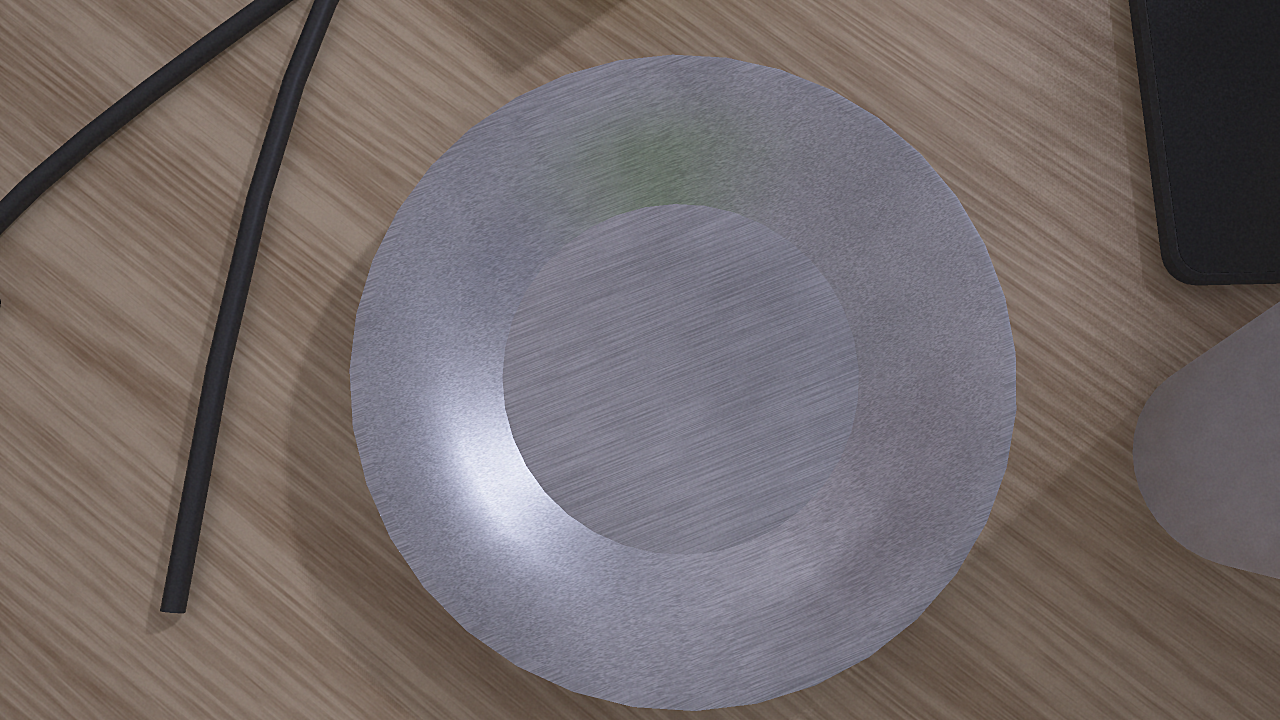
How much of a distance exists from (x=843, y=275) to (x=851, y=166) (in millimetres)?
32

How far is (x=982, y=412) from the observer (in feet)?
0.932

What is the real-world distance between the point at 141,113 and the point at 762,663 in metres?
0.254

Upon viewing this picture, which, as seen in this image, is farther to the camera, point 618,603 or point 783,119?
point 783,119

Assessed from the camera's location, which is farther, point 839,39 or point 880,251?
point 839,39

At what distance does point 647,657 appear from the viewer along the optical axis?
10.76 inches

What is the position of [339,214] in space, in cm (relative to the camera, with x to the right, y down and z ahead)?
(-9.4, -4.5, 31.6)

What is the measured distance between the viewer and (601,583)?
0.935 feet

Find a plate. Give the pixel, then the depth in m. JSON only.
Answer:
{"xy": [683, 382], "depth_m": 0.301}

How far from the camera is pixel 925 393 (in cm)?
29.2

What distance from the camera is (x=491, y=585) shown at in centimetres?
27.7

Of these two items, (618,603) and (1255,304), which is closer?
(618,603)

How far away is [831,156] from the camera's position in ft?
0.993

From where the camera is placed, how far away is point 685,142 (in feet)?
1.011

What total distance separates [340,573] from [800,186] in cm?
17.8

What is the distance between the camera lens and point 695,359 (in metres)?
0.303

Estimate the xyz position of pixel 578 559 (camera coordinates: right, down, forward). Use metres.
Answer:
(-0.017, 0.057, 0.288)

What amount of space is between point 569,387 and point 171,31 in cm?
17.6
